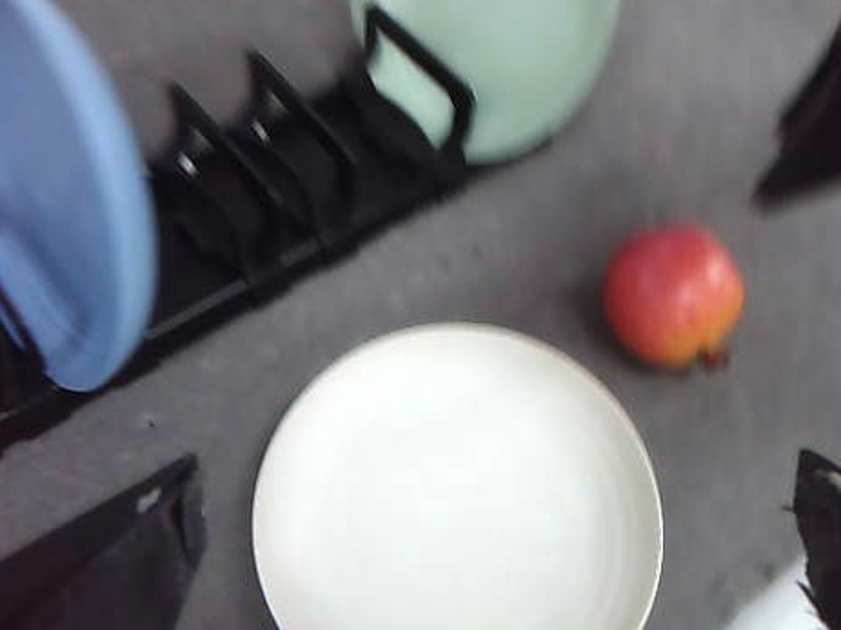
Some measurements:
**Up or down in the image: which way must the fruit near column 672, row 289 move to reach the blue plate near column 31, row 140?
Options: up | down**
up

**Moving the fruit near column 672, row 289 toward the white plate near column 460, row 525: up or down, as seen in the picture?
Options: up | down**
down

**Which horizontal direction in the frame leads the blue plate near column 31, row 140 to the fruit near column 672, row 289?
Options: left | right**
right

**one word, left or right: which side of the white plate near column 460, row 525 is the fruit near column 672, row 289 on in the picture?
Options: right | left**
right

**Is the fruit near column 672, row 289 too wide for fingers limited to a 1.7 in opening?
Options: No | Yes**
Yes

